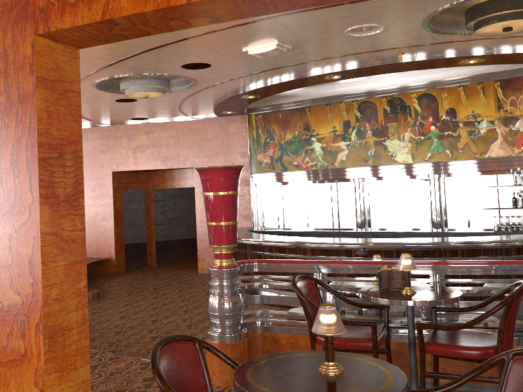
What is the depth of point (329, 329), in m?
2.119
